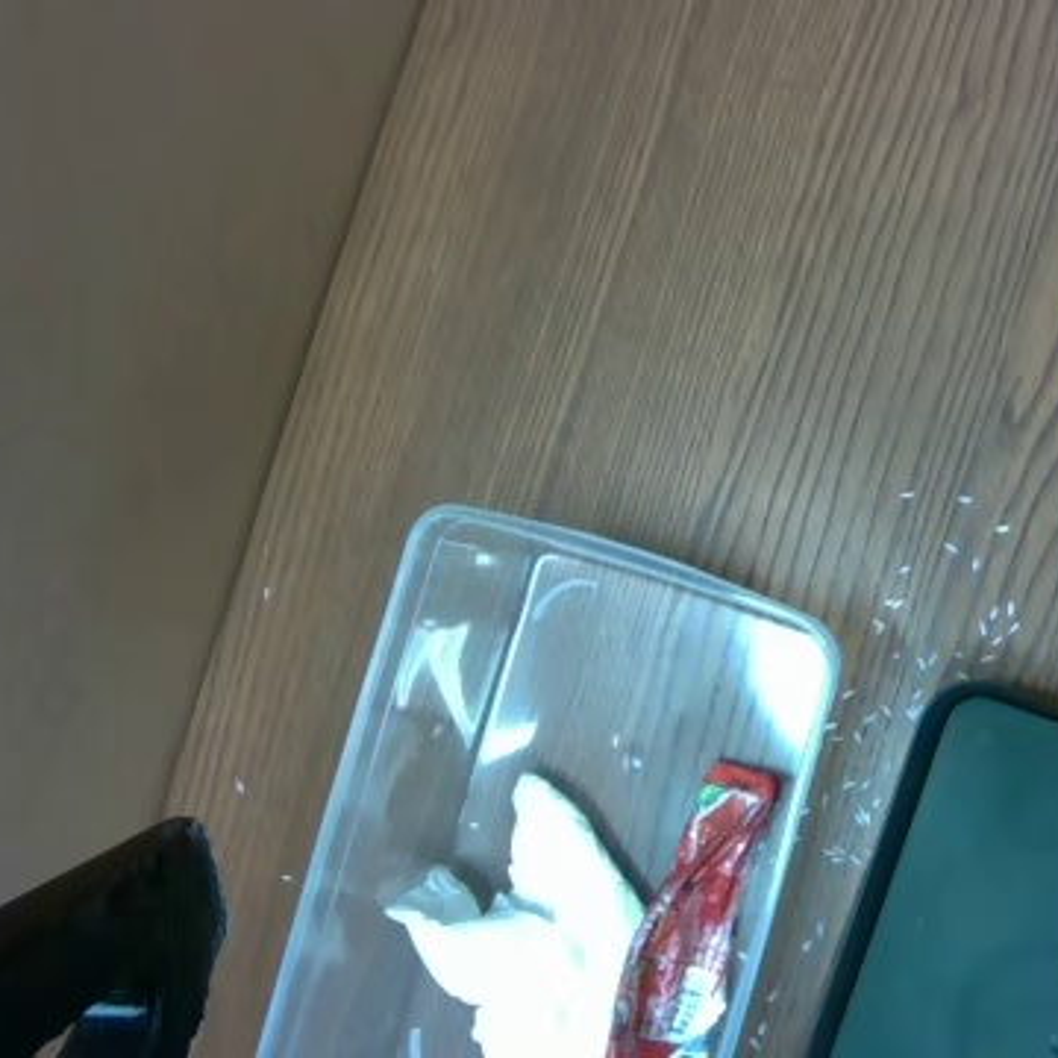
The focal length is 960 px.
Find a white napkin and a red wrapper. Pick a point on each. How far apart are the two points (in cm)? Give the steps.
White napkin: pixel (524, 959), depth ≈ 42.1 cm
Red wrapper: pixel (668, 1003), depth ≈ 40.6 cm
Difference in the image plane ≈ 6.5 cm
Depth difference = 42.1 - 40.6 = 1.5 cm
Distance = sqrt(difference in the image plane^2 + depth difference^2) = sqrt(6.5^2 + 1.5^2) = 6.7 cm
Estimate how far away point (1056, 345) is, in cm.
43.1
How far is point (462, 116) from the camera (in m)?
0.533
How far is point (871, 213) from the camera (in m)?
0.463
